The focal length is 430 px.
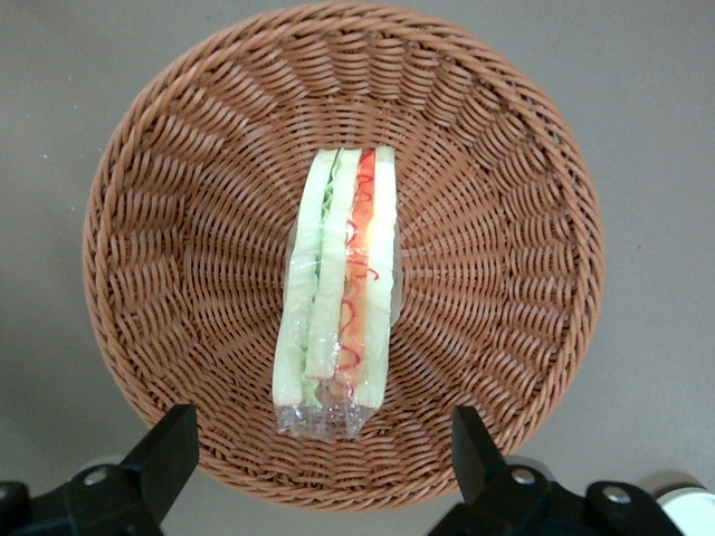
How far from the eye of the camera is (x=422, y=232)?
0.271 m

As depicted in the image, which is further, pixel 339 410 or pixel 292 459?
pixel 292 459

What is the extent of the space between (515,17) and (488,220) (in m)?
0.127

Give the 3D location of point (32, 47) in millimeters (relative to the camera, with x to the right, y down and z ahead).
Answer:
(-202, -140, 267)

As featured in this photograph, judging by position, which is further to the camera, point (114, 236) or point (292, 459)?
point (292, 459)

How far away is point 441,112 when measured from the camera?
0.848 feet

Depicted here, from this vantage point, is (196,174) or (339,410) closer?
(339,410)

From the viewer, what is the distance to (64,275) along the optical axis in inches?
11.61

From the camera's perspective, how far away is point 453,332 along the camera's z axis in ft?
0.942

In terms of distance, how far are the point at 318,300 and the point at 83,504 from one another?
115 millimetres

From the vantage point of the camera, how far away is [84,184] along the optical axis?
0.284 m

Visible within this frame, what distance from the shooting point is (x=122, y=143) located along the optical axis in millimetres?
230

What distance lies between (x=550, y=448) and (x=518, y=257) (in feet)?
0.506

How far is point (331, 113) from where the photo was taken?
0.874 feet

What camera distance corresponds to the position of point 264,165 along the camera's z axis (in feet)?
0.884

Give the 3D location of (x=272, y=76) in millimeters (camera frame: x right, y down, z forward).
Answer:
(-50, -111, 242)

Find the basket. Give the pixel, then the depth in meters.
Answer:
(201, 168), 0.269 meters

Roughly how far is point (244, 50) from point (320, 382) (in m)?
0.170
